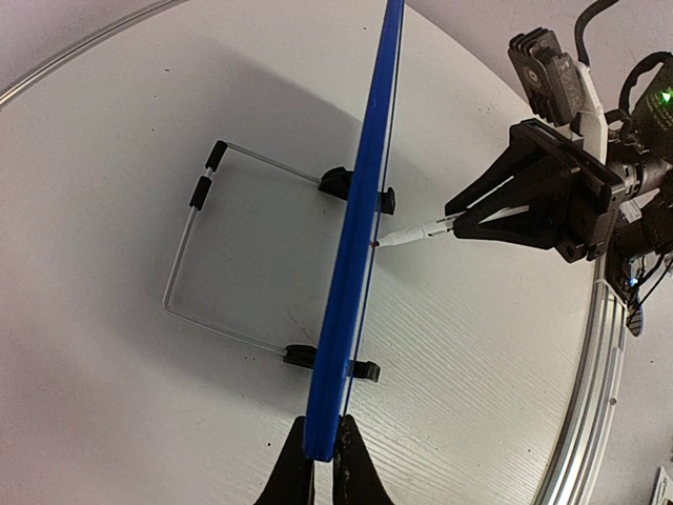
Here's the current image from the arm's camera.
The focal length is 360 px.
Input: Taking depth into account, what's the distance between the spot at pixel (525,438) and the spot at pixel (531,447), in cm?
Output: Roughly 1.7 centimetres
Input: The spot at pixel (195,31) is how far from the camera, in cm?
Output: Roughly 36.1 centimetres
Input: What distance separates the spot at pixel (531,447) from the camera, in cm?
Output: Roughly 30.3 centimetres
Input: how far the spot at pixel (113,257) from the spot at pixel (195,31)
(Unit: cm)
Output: Roughly 29.4 centimetres
